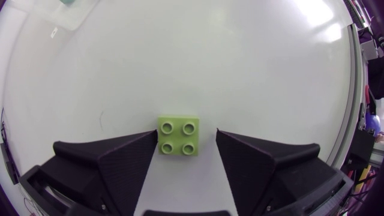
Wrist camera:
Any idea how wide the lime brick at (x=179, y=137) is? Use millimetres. 32
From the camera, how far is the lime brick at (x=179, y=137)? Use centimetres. 10.3
